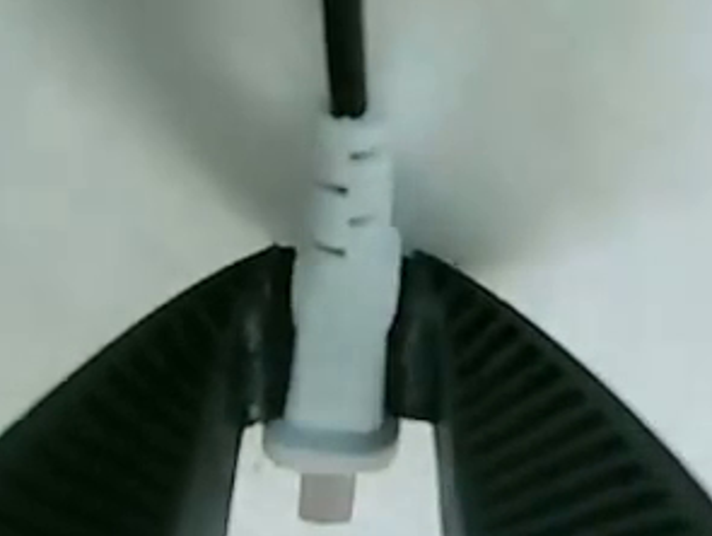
Quick one: depth of the small white two-prong plug at (331, 416) (millimetres)? No need to be exact.
Looks like 118 mm.
the depth at the surface at (18, 339) (millimetres)? No need to be exact.
About 154 mm from the camera.
I'd like the distance from the camera to the surface at (59, 447). (Unit: millimetres) No need to be exact.
It's roughly 99 mm from the lens.
Is the surface at (701, 170) more in the foreground than the surface at (78, 100)?
Yes.
Find the distance between the small white two-prong plug at (331, 416) and the surface at (78, 100). (Unit: millimetres) No need to be exact.
My estimate is 44 mm.
please estimate depth for the surface at (546, 351)
(Unit: millimetres) No need to be exact.
Estimated at 107 mm.
From where this photo was taken, how far away is the surface at (510, 274) (millimetres)? No need to be exact.
Depth: 117 mm.
